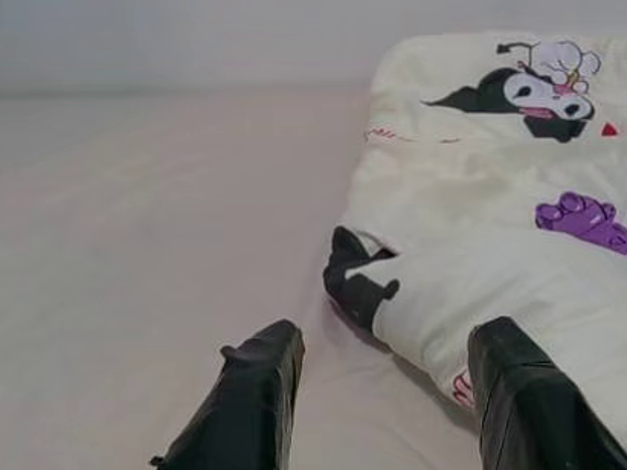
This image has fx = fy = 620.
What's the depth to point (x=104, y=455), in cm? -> I'd estimate 51.5 cm.
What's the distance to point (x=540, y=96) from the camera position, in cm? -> Estimated at 79.5 cm.
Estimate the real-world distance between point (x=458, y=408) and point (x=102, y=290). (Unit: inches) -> Just about 16.4 in.
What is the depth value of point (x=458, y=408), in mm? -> Approximately 488 mm.
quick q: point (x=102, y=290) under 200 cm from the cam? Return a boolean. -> true
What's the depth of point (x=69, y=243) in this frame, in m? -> Looks like 0.787 m.
